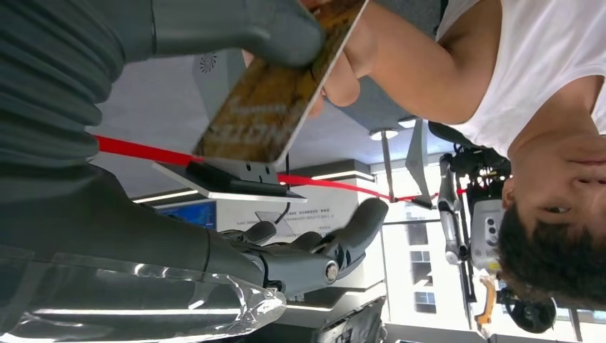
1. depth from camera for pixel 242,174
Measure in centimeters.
115.0 centimeters
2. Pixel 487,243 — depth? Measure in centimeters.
149.6 centimeters
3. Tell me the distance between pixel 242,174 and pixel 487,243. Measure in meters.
1.184 meters
